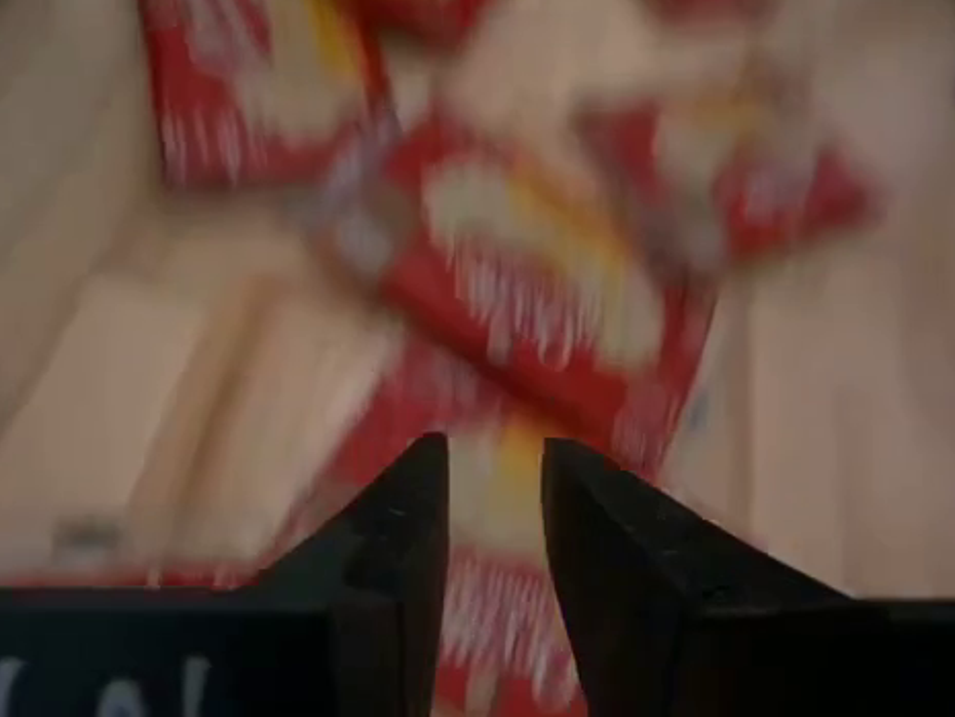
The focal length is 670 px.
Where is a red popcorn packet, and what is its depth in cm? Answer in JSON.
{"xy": [268, 66], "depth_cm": 28.3}
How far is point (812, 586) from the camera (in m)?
0.061
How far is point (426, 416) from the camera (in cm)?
24.0
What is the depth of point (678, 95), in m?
0.363
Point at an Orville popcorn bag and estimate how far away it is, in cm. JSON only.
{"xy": [738, 183], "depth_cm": 34.7}
